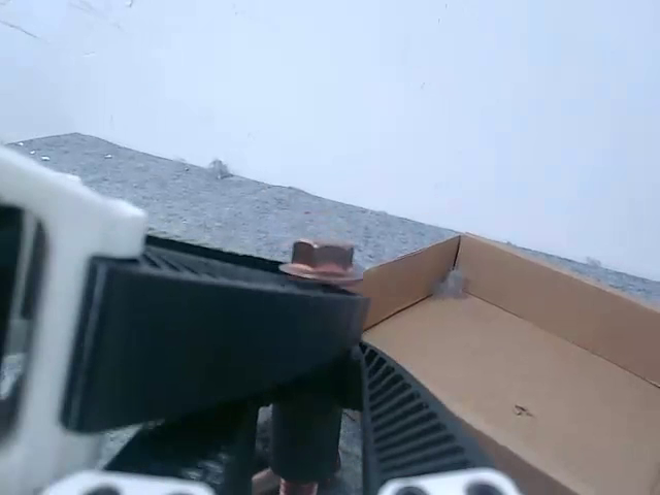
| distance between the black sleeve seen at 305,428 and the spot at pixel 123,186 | 45.3 centimetres |
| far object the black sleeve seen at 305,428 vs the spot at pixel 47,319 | the black sleeve seen at 305,428 |
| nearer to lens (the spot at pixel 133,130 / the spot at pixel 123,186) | the spot at pixel 123,186 |
